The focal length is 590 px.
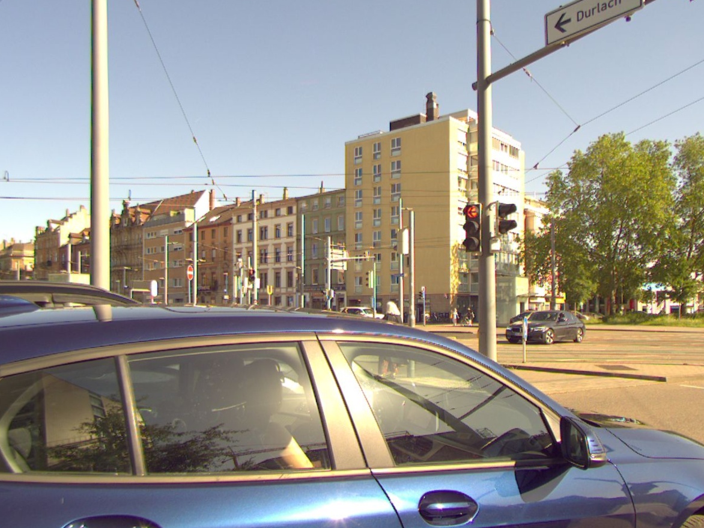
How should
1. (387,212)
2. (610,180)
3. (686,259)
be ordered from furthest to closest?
(387,212) → (686,259) → (610,180)

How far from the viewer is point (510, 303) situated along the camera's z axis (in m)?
52.0

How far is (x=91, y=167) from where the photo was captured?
27.6 feet

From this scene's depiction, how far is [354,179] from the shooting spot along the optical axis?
77716 mm

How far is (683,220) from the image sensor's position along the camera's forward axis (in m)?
72.2

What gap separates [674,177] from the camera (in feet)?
238

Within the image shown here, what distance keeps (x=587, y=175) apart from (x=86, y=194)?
70644 mm

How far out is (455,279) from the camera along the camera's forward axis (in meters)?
69.7

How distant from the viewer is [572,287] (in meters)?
60.8

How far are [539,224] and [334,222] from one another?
2587 cm

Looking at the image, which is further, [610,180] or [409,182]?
[409,182]

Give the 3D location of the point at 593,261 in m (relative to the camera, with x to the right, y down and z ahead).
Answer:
(30.96, -0.21, 77.67)

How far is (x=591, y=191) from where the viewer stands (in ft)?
217

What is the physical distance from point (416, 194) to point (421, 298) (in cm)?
1200

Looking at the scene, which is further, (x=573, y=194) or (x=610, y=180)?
(x=573, y=194)

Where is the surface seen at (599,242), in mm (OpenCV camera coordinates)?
(25815, -2071, 63532)

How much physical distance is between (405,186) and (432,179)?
3.76m

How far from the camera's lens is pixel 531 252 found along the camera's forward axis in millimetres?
65924

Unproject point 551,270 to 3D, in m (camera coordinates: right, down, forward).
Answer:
(21.44, 0.78, 64.89)

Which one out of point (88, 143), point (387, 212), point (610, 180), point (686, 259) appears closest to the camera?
point (88, 143)

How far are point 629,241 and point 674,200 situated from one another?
9.14 meters

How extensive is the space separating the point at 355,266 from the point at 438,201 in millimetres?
14030
